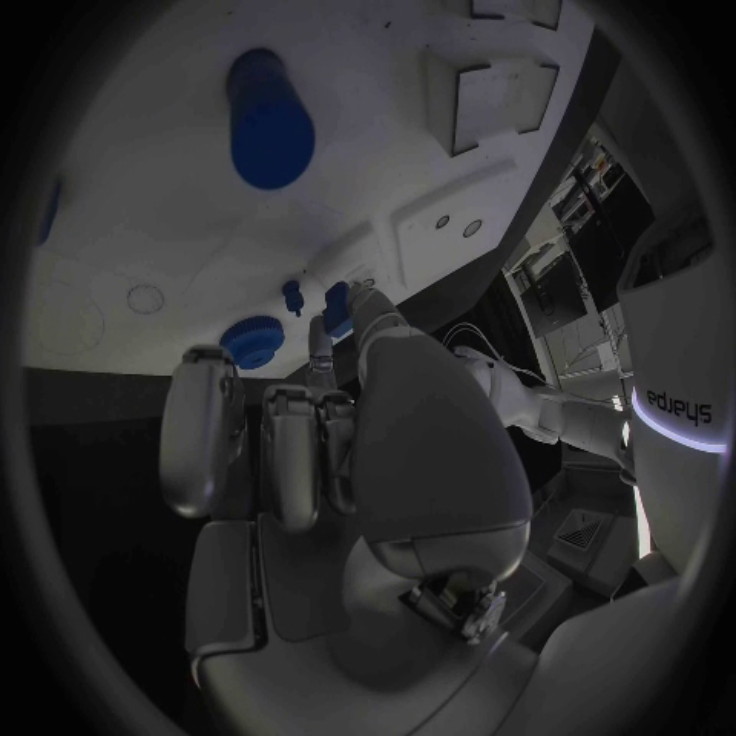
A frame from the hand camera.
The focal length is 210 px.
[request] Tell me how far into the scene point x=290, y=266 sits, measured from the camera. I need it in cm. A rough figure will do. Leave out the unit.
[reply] 13
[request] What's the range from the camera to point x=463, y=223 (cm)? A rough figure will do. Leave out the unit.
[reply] 16
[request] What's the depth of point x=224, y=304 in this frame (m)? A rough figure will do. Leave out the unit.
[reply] 0.12
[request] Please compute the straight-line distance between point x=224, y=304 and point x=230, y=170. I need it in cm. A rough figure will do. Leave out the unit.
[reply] 9
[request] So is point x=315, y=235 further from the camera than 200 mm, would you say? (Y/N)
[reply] N.
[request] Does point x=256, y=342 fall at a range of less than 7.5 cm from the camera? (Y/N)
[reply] N.
